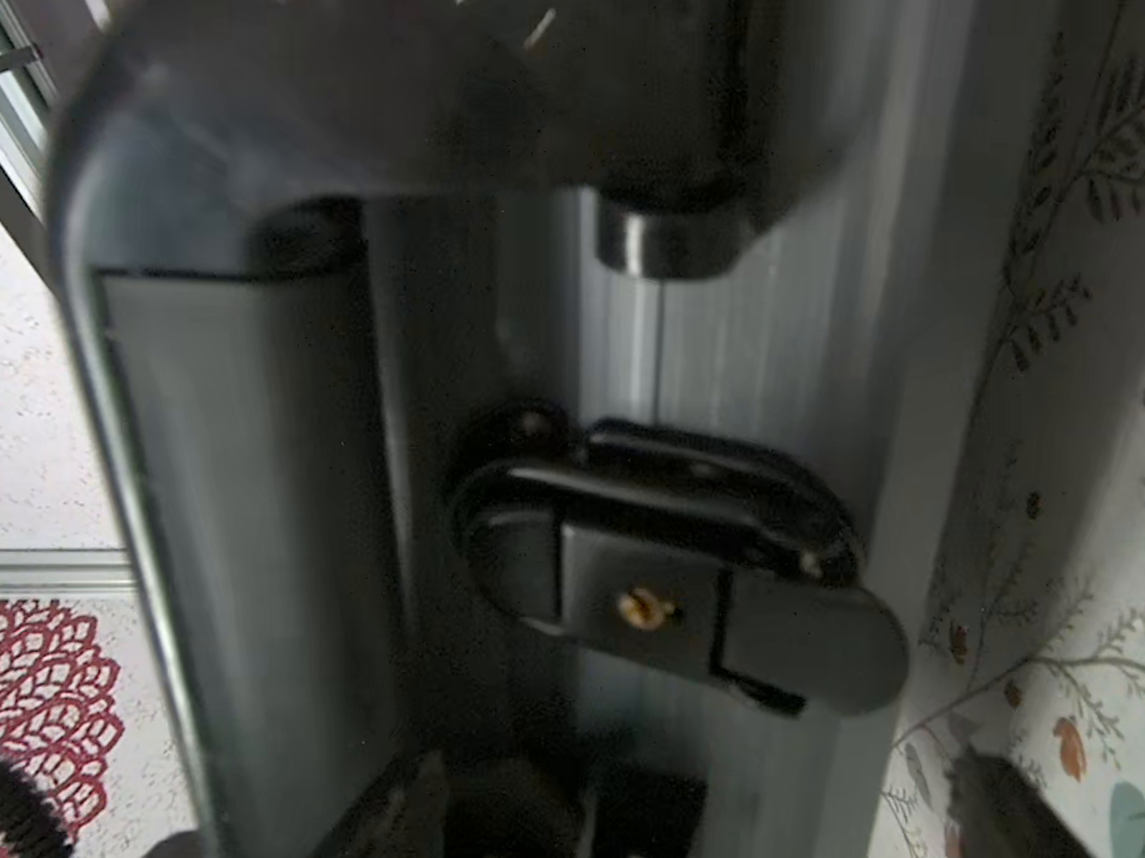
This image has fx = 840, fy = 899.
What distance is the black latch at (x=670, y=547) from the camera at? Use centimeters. The black latch at (x=670, y=547) sits about 10.0 cm away.
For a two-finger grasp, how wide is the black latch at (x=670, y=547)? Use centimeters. Looks like 2.9 cm.
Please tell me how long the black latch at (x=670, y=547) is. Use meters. Probably 0.055 m.
